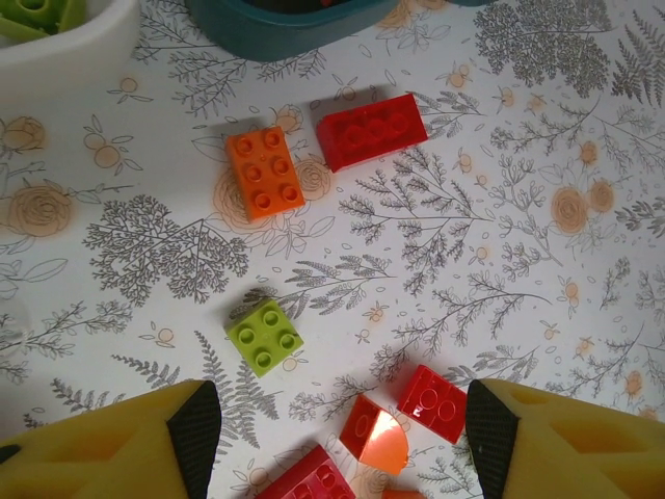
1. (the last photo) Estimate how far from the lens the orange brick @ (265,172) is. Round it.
23cm
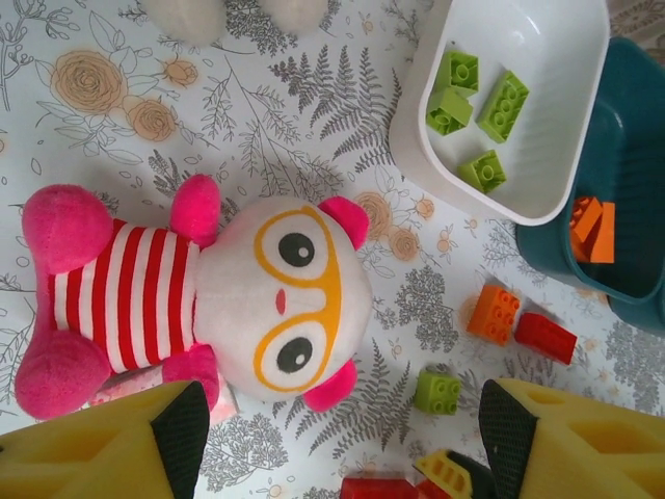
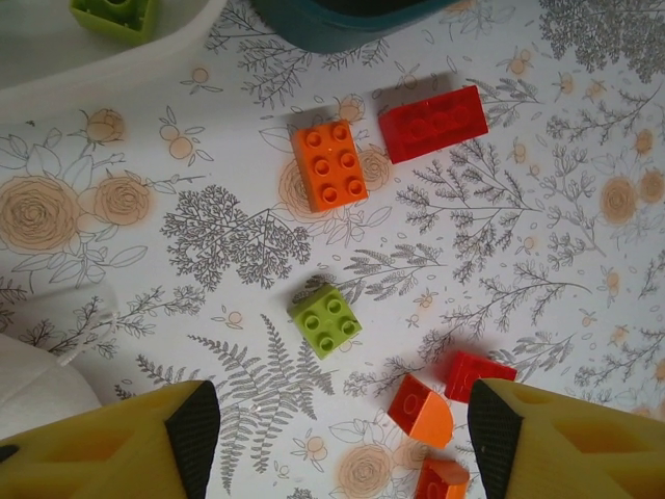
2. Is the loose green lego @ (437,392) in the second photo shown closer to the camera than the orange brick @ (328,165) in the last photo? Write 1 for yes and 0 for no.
0
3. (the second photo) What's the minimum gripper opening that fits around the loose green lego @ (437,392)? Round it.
4cm
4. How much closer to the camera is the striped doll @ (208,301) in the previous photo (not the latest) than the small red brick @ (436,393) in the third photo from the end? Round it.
4cm
